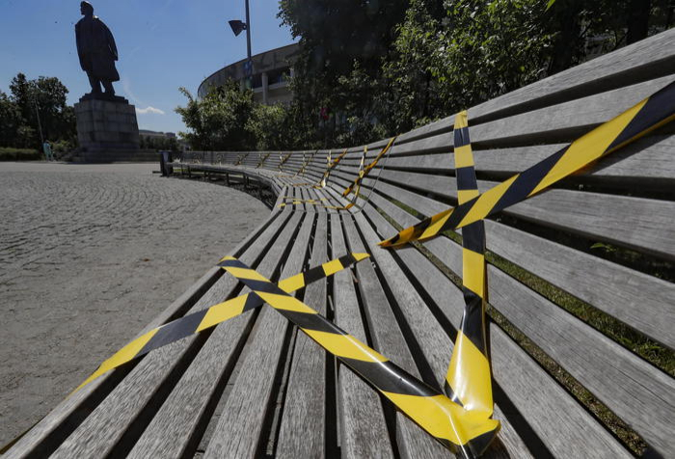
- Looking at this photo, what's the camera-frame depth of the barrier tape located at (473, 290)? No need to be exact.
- Approx. 74 centimeters.
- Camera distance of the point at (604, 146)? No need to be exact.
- Approx. 57 centimeters.
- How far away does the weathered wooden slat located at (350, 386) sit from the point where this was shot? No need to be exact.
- Approx. 67 centimeters.
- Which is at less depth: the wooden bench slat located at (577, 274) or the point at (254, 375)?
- The wooden bench slat located at (577, 274).
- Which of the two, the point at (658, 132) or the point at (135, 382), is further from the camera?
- The point at (135, 382).
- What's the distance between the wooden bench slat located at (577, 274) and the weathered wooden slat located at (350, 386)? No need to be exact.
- Approx. 41 centimeters.
